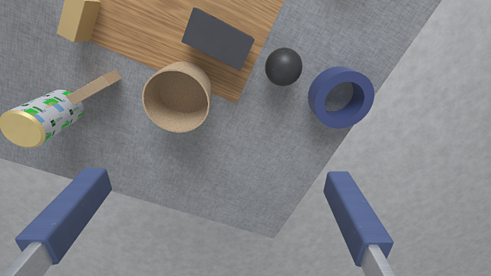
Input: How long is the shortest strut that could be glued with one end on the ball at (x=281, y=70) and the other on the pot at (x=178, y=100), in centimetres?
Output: 10.6
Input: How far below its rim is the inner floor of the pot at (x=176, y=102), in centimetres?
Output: 8.2
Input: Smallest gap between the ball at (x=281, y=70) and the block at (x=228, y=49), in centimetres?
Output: 3.8
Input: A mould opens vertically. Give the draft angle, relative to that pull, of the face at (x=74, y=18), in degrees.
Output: 90
